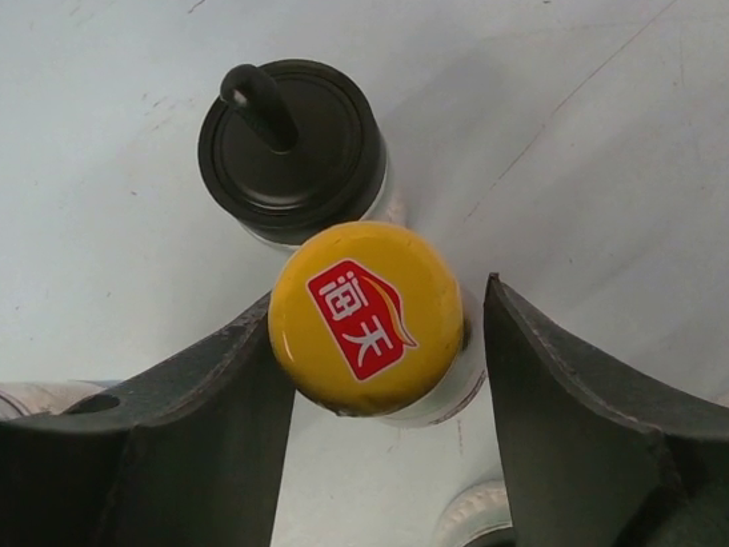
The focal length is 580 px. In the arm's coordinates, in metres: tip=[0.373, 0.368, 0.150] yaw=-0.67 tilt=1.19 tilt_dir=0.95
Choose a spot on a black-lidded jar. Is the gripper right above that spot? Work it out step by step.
Black-lidded jar: pixel (292, 158)
Going straight down, the gripper lands at: (391, 293)
Offset right in the image ≈ -0.035 m
Offset up in the image ≈ 0.049 m
Image right, in the arm's axes = (cos(yaw), sin(yaw)) = (cos(-0.67), sin(-0.67)) = (0.784, -0.621)
Image up, in the arm's axes = (-sin(yaw), cos(yaw)) = (0.621, 0.784)
Move = offset right × image right + offset up × image up = -0.035 × (0.784, -0.621) + 0.049 × (0.621, 0.784) = (0.003, 0.060) m
Target = tip + move = (0.373, 0.368) + (0.003, 0.060) = (0.376, 0.428) m
Distance to move = √(0.003² + 0.060²) = 0.060 m
Lined up (within 0.02 m)? 0.060 ≥ 0.02, so no
